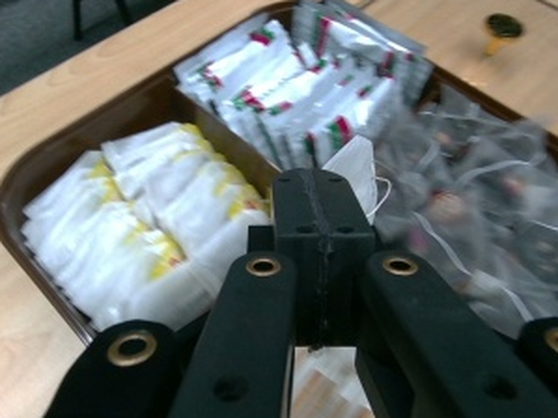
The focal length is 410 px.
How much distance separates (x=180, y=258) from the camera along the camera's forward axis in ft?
0.732

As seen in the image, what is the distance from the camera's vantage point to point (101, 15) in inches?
56.76

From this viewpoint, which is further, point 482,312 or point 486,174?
point 486,174

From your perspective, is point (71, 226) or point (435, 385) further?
point (71, 226)

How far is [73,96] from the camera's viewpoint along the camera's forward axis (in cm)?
31.6

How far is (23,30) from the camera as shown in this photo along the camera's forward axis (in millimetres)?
1414

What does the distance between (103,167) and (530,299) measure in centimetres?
23.9

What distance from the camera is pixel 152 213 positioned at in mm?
229

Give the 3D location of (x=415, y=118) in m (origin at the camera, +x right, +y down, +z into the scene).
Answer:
(0.082, -0.054, 0.243)

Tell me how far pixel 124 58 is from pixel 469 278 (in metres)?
0.311

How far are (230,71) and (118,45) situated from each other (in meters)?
0.155

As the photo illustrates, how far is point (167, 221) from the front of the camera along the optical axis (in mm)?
225

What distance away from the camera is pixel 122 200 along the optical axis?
23.6 centimetres

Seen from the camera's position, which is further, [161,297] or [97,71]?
[97,71]

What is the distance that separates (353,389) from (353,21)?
0.218 metres

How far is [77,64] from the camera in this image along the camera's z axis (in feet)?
1.097

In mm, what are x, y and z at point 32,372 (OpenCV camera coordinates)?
(-132, 87, 212)
